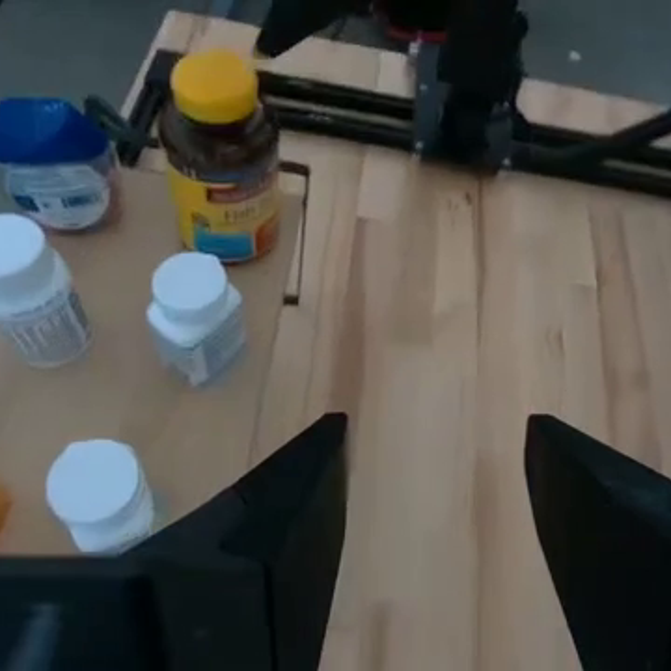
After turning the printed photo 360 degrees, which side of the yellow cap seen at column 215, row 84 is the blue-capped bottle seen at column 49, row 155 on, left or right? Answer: Left
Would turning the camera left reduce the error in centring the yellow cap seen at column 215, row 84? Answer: Yes
